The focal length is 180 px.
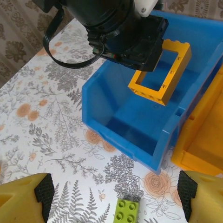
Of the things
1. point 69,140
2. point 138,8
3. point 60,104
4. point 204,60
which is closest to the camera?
point 138,8

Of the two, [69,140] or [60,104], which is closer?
[69,140]

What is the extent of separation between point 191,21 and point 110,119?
224 millimetres

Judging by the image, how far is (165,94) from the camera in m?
0.28

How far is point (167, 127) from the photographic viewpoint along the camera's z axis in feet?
0.69

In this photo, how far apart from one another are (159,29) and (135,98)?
0.18 meters

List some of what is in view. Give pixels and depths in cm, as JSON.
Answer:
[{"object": "green brick", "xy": [126, 211], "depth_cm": 26.2}]

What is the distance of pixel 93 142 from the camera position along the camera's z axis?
356 millimetres

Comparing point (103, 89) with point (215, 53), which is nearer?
point (215, 53)

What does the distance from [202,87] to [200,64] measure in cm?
12.6

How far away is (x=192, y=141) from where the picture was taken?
0.30m

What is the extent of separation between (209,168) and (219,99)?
0.477 ft

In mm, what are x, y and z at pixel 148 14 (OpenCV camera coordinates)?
(45, -117, 218)

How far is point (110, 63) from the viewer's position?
11.75 inches

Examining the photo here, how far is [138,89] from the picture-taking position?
0.958ft

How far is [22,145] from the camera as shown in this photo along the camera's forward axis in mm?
400

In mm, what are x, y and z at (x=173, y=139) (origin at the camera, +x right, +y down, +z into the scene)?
(88, 40, 255)

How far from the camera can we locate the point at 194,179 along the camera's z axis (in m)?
0.08
